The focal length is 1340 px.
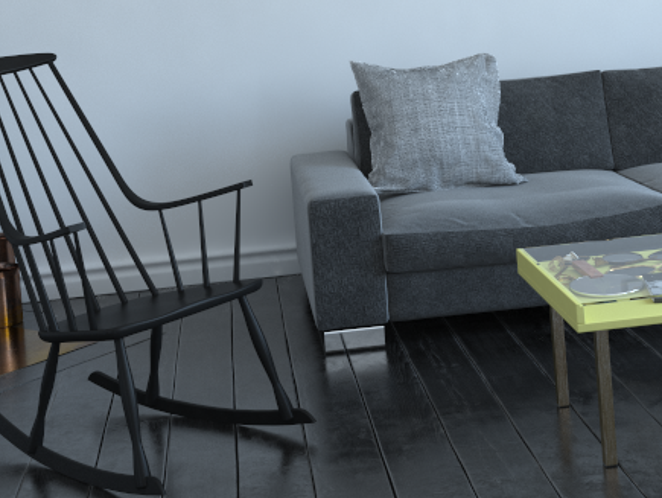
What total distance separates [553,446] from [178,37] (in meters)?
2.48

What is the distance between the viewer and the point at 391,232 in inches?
165

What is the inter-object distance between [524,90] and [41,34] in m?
1.84

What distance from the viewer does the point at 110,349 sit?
14.9 ft

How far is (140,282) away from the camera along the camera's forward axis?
5.30 metres

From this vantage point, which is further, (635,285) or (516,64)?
(635,285)

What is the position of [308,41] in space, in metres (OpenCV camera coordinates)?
(-0.09, -0.80, 5.20)

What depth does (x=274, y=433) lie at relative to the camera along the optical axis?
11.9 ft

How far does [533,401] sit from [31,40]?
8.23ft

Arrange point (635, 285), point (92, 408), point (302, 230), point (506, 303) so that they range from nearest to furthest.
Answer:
1. point (92, 408)
2. point (506, 303)
3. point (302, 230)
4. point (635, 285)

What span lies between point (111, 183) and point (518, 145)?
1568 millimetres

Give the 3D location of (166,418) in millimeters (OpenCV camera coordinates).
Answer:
(-442, 444, 3816)

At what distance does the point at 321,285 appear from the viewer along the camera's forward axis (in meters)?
4.20

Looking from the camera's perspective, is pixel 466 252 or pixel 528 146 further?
pixel 528 146

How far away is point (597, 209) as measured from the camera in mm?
4252

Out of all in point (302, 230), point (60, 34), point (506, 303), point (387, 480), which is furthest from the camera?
point (60, 34)

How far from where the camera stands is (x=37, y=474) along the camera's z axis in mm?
3492

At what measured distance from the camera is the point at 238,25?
516 centimetres

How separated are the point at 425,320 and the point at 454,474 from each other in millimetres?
1338

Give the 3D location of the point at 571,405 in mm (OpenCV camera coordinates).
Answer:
(628, 400, 3613)

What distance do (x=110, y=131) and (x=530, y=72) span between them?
1.66 metres

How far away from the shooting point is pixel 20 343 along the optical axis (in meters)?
4.71
